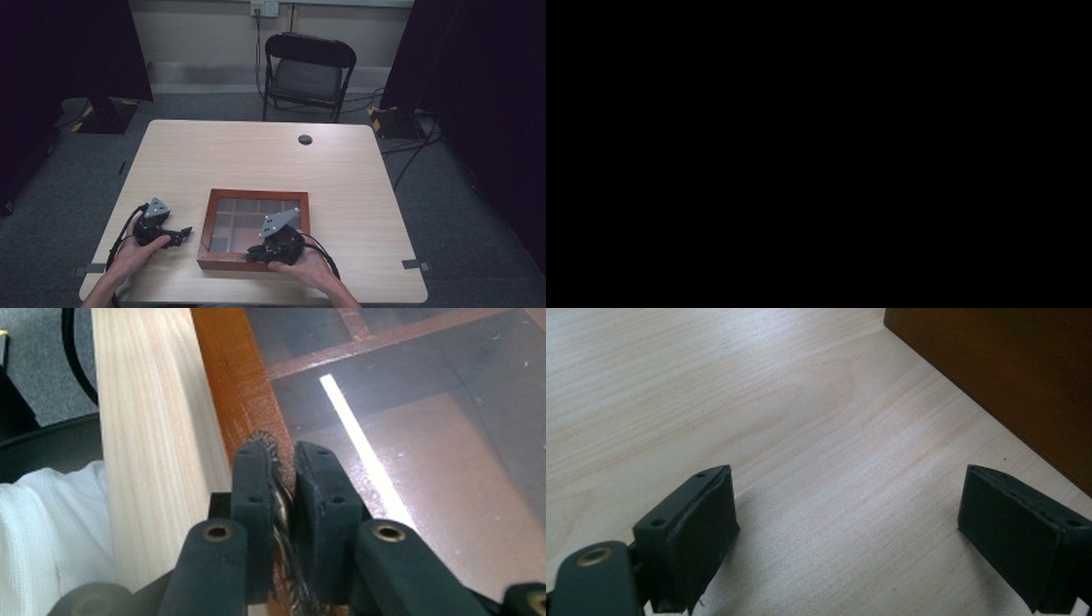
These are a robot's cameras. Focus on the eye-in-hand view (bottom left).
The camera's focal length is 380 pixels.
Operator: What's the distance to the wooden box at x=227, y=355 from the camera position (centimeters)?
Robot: Roughly 17.5 cm from the viewpoint.
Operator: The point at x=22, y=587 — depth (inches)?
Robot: 9.0 in from the camera.
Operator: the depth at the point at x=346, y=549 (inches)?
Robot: 3.2 in.
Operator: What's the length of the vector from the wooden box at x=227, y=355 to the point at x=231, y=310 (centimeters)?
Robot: Around 3.0 cm, point to point.
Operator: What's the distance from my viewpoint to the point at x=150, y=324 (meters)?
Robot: I'd estimate 0.245 m.
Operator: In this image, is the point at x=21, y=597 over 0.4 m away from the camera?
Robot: nope
